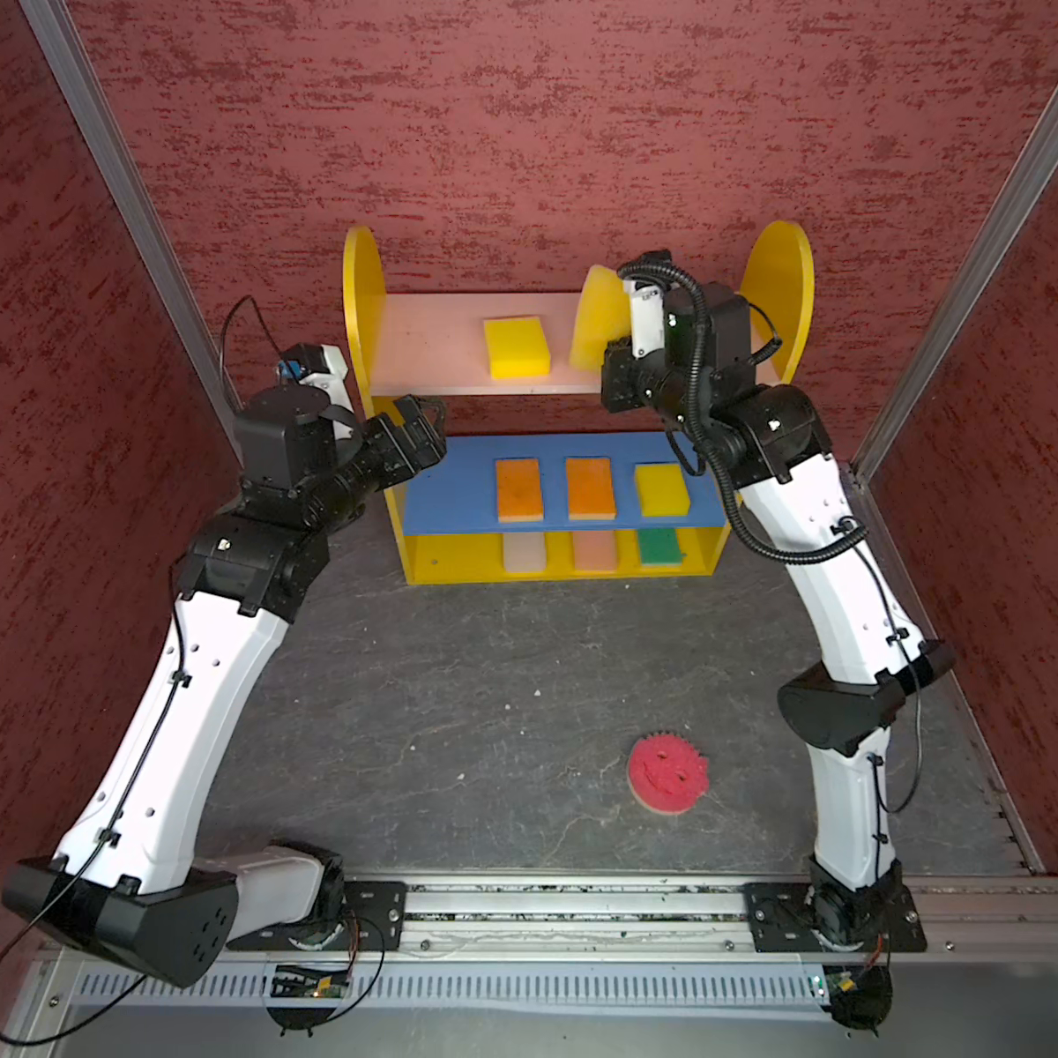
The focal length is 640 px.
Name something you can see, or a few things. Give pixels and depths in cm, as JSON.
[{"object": "green sponge", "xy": [659, 544], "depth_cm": 107.9}, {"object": "small yellow square sponge", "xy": [664, 495], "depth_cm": 96.2}, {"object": "salmon pink sponge", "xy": [594, 550], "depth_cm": 105.9}]
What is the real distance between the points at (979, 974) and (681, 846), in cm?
37.1
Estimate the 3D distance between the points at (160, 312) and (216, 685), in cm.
79.2
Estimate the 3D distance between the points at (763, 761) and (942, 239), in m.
0.799
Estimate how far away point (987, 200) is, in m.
0.896
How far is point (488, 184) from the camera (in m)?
0.861
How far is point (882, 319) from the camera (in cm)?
103.9
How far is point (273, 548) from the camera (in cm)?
44.8
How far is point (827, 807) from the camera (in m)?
0.629
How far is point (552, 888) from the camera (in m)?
0.786
